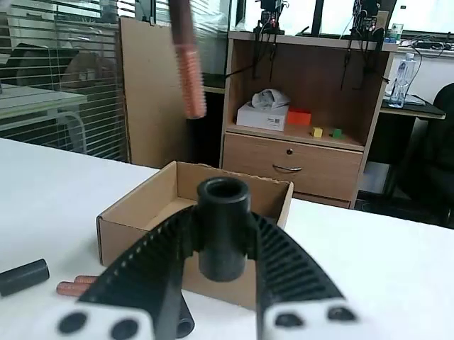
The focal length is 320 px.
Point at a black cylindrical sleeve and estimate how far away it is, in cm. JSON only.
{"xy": [223, 219], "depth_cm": 11.8}
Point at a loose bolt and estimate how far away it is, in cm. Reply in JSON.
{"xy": [74, 287], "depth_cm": 25.8}
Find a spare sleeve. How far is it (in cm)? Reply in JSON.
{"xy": [21, 277], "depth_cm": 25.5}
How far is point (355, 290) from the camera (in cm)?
29.9
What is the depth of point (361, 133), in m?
1.238
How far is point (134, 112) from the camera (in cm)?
125.3
